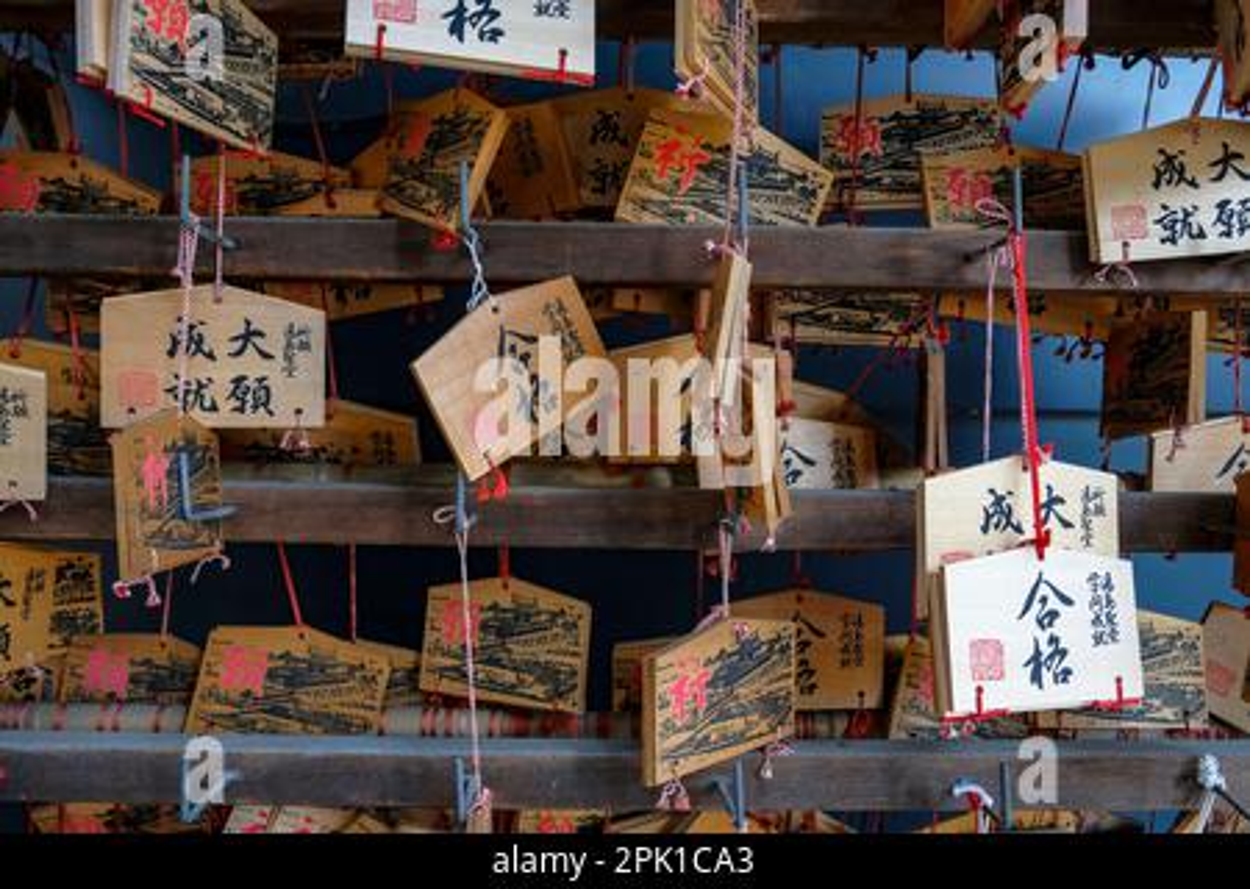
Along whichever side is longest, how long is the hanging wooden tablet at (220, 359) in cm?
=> 14.3
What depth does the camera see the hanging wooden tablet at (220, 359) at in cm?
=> 111.0
